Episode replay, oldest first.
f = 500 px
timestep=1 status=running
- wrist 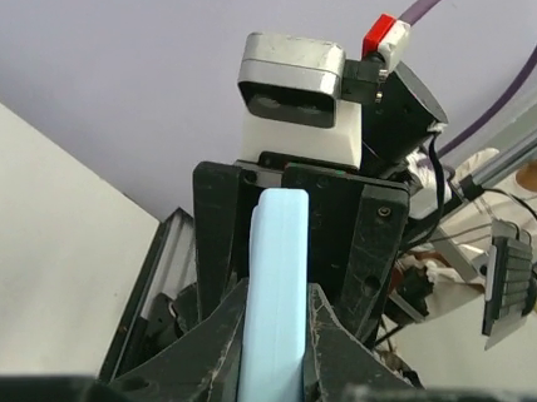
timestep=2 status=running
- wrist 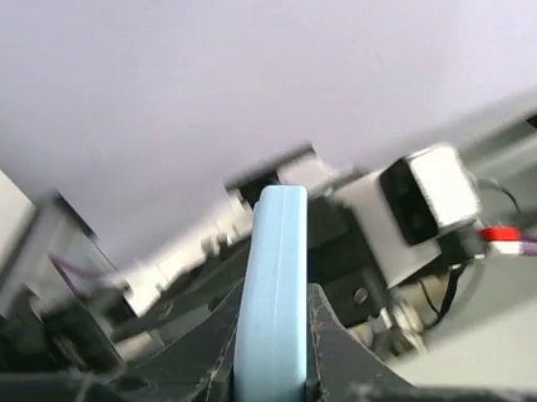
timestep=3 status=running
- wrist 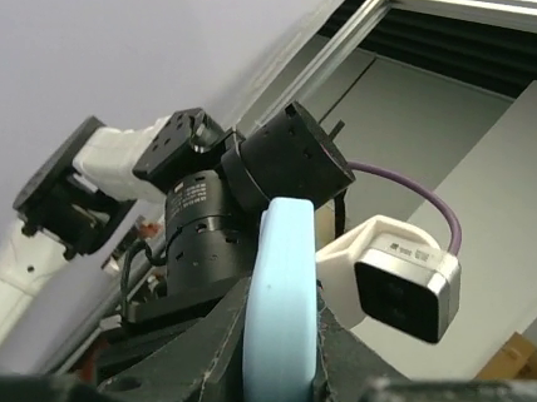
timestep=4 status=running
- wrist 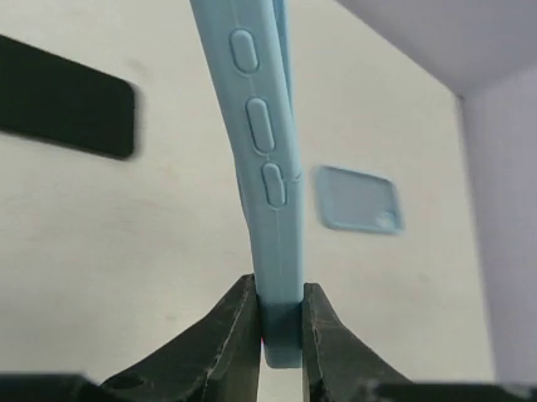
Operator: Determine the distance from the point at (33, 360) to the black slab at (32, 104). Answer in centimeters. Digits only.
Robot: 18.1
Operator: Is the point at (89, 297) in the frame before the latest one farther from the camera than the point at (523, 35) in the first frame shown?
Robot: Yes
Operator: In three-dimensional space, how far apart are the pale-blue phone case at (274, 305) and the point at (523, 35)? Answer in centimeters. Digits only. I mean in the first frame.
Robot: 82.0
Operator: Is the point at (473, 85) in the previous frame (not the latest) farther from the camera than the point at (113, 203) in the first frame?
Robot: Yes
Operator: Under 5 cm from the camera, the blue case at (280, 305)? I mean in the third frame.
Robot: No
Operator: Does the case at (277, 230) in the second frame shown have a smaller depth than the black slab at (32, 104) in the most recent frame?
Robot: Yes
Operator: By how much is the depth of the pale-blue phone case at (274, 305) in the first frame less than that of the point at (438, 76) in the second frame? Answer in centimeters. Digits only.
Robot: 71.8
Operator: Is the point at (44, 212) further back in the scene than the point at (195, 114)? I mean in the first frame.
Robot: No
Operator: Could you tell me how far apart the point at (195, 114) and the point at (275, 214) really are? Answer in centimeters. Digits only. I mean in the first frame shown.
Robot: 70.0
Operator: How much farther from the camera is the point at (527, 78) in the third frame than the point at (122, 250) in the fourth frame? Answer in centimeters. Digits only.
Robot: 230.2
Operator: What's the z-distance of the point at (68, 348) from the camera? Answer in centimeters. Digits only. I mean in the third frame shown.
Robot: 83.5
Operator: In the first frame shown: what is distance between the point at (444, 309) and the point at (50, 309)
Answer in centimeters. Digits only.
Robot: 142.8
